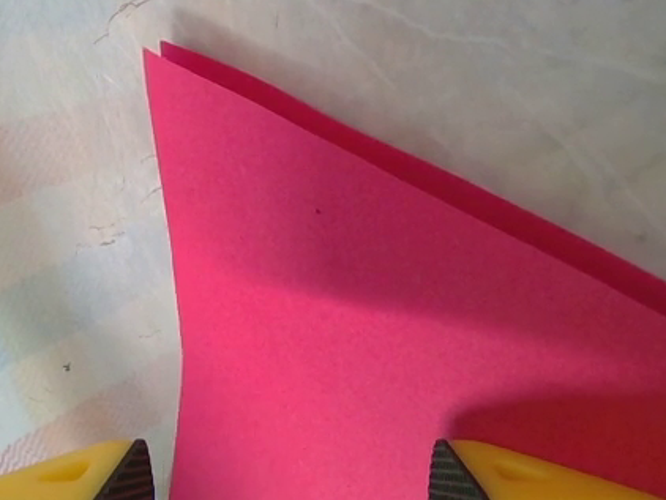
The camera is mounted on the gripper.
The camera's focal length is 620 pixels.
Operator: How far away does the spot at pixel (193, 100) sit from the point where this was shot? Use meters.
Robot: About 0.100 meters.
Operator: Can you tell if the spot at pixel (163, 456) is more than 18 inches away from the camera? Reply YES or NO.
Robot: NO.
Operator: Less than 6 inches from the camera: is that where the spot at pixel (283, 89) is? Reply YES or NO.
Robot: YES.
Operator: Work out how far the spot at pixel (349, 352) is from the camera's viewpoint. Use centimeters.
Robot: About 9.8 centimeters.
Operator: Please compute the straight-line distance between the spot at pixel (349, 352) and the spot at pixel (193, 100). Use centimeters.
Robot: About 4.8 centimeters.
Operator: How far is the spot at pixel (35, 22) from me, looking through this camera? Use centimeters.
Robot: About 13.5 centimeters.
